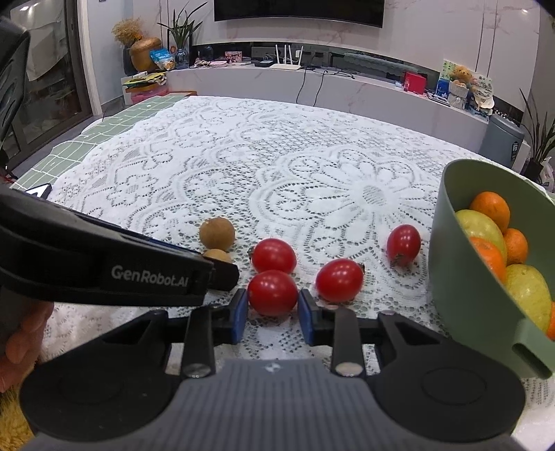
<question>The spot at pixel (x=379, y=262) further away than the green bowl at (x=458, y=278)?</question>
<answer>yes</answer>
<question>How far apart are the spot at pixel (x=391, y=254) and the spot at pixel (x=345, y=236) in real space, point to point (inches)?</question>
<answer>1.8 inches</answer>
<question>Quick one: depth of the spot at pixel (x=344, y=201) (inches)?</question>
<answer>10.2 inches</answer>
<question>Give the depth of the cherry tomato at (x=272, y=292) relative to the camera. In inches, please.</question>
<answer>5.3 inches</answer>
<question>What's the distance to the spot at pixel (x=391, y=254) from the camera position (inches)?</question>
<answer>7.7 inches</answer>
